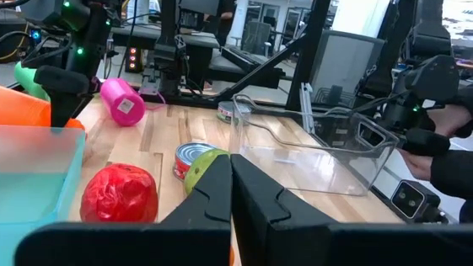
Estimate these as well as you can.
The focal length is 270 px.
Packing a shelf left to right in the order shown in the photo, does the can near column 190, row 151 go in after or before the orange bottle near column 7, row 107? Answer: after
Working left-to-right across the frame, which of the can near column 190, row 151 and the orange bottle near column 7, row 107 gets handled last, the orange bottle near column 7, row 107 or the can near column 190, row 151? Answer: the can
